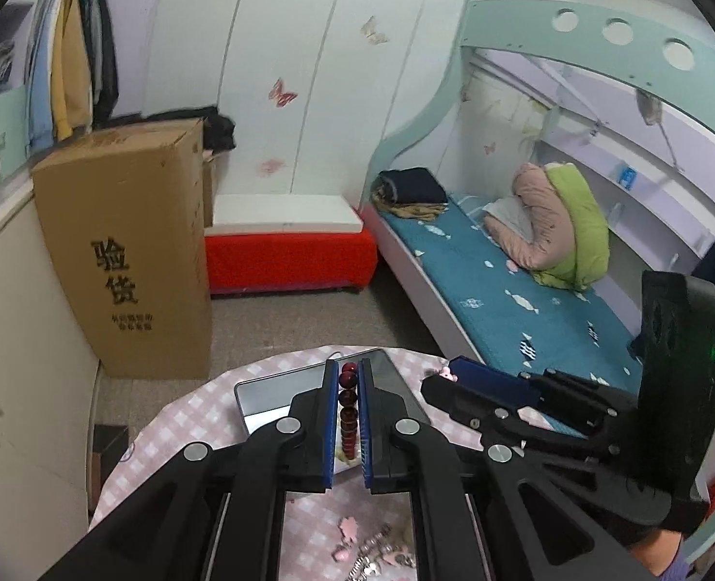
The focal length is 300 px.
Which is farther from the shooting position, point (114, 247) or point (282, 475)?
point (114, 247)

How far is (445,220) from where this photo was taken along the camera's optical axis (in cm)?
147.0

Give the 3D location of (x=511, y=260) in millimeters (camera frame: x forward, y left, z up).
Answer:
(1342, -763, 147)

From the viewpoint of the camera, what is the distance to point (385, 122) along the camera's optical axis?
1.306 meters

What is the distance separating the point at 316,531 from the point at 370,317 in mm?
1261

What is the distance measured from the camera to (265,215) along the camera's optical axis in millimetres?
1197

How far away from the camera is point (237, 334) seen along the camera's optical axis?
3.894ft

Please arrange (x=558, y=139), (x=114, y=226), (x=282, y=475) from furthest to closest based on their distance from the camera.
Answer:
(x=558, y=139) → (x=114, y=226) → (x=282, y=475)

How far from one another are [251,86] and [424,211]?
3.237 feet

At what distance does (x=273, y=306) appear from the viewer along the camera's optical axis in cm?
135.1

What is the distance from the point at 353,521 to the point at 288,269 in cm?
114.6

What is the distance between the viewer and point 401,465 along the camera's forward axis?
0.219 feet

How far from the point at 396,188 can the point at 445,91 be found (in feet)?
2.041

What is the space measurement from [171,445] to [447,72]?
1693 mm

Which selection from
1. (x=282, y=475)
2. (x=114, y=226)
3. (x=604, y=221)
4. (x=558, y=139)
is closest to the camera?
(x=282, y=475)

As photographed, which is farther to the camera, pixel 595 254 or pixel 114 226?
pixel 595 254

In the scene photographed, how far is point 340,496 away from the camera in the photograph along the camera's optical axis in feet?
0.730

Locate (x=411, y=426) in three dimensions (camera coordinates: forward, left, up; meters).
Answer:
(0.077, -0.015, -0.038)

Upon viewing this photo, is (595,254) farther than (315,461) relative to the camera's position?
Yes

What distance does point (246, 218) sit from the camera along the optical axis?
1.146m

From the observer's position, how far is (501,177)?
5.687ft

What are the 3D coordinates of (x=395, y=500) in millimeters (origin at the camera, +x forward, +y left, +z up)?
(228, -36, -196)

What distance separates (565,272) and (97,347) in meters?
1.983
